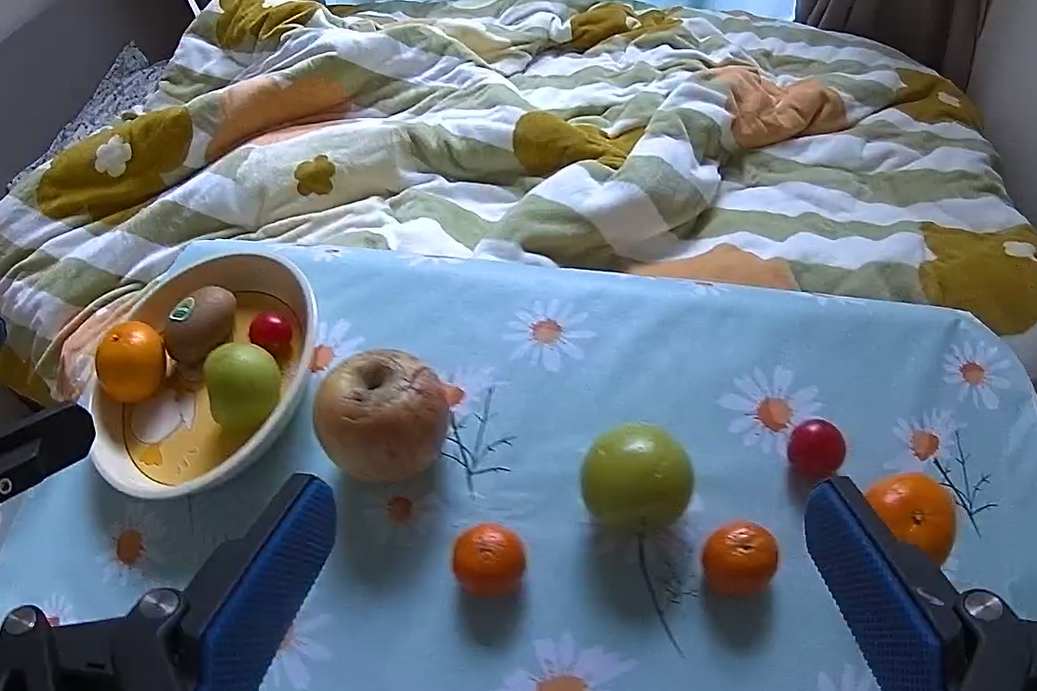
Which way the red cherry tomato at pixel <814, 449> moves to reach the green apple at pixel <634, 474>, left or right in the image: left.
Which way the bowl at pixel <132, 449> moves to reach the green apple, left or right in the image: right.
